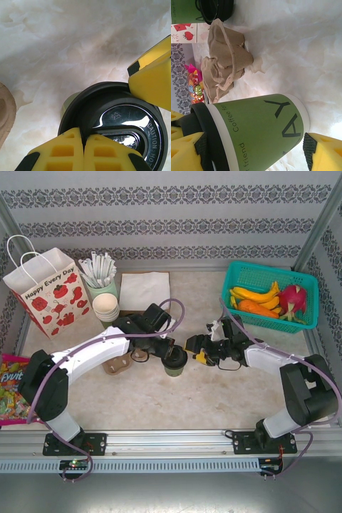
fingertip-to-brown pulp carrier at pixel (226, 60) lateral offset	Left by 0.060 m.
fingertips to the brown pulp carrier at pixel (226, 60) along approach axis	0.207 m.
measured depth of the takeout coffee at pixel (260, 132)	0.112 m.
